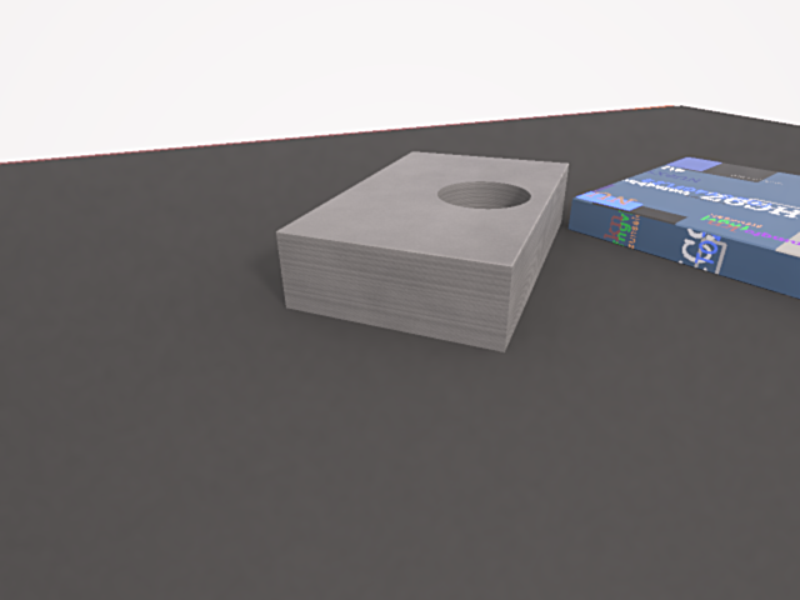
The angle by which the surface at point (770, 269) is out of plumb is 0°.
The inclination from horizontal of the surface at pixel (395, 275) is 90°.
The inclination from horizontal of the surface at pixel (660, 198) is 0°.
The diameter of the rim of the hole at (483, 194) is 4.6 cm.
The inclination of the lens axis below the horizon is 28°.
